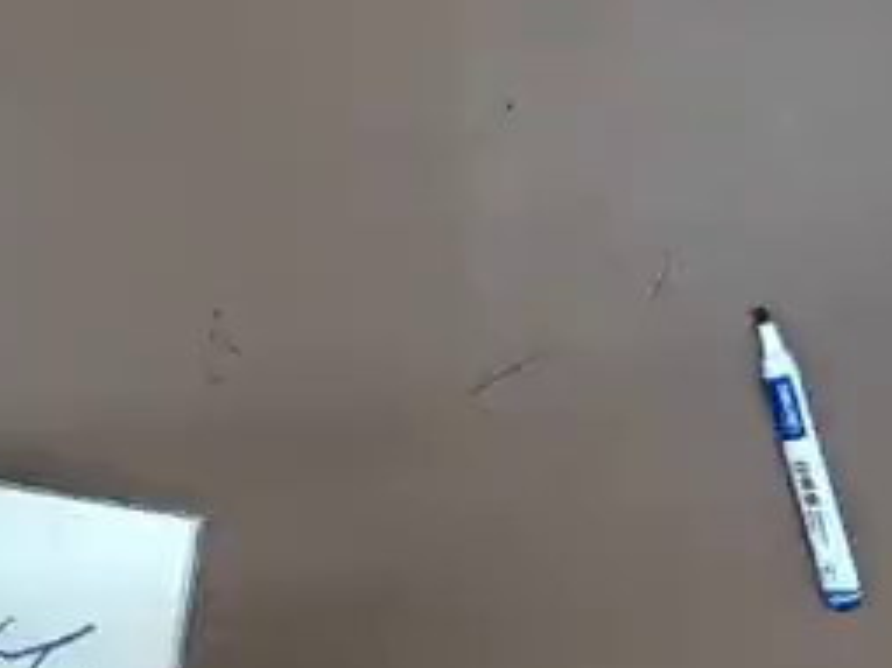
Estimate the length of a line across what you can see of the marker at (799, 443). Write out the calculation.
Physical size ≈ 13.7 cm
Edges: (762, 308), (847, 611)
Apparent size = √((847 − 762)² + (611 − 308)²) = 315 px
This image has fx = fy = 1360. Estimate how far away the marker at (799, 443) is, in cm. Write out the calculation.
Distance from the camera = focal length × physical size ÷ apparent size = 1360 × 13.7 ÷ 315 = 59.1 cm
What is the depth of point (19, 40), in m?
0.58
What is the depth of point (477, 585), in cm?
60.2
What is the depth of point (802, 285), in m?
0.58
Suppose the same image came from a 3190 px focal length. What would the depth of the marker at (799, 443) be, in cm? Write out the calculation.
Distance from the camera = focal length × physical size ÷ apparent size = 3190 × 13.7 ÷ 315 = 138.7 cm
